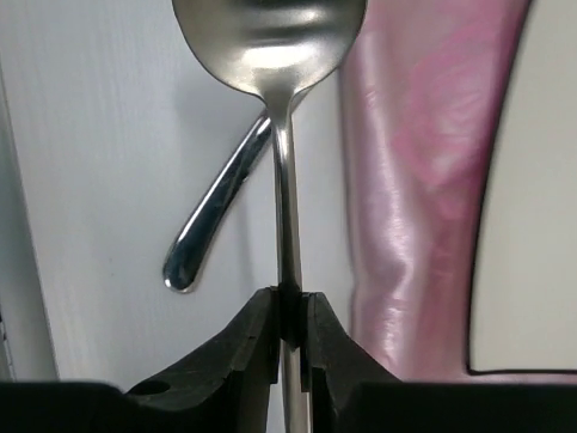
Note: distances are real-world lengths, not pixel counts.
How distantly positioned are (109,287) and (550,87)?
246mm

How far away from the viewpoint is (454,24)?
230mm

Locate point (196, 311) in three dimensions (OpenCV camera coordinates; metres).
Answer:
(-0.046, 0.048, 0.235)

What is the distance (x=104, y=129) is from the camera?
21.9cm

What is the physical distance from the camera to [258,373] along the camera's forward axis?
0.105 metres

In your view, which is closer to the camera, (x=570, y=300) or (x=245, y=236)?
(x=245, y=236)

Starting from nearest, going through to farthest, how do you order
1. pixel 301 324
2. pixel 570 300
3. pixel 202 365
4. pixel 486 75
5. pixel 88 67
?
1. pixel 202 365
2. pixel 301 324
3. pixel 88 67
4. pixel 486 75
5. pixel 570 300

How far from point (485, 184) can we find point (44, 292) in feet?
0.745

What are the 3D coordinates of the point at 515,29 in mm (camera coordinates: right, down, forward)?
(115, -94, 235)

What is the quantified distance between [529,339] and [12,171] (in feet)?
0.917

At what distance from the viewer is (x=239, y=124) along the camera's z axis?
22.7 cm

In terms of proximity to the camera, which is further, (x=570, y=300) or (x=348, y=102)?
(x=570, y=300)

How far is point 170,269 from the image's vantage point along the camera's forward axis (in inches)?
9.04

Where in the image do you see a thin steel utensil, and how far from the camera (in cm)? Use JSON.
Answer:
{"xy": [284, 221], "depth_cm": 14.3}

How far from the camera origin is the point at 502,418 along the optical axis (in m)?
0.031

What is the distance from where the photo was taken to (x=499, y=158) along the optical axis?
0.796 feet

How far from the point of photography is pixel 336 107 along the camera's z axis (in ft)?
0.760

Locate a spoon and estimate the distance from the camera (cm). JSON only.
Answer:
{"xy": [269, 41], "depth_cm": 11.6}

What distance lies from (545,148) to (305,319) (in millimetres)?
187
